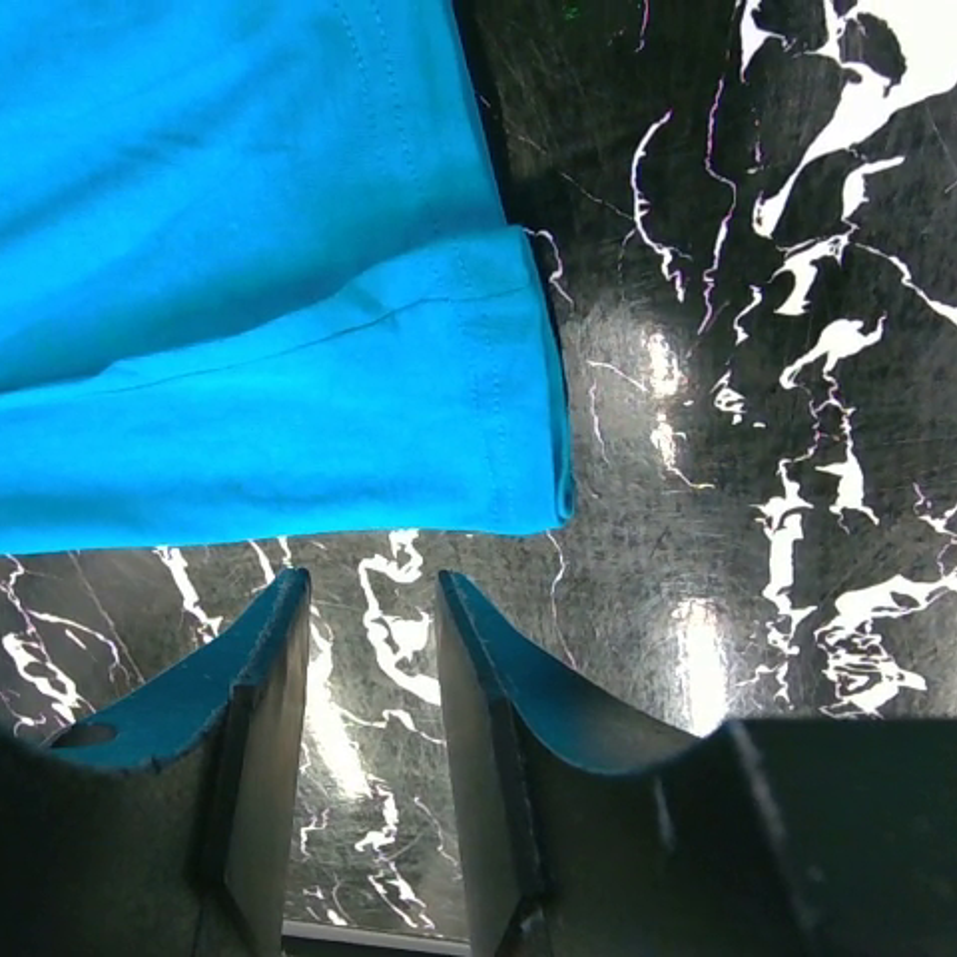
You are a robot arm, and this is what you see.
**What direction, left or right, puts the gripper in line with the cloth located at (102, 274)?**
left

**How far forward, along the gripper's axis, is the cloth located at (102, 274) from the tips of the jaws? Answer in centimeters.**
9.8 cm

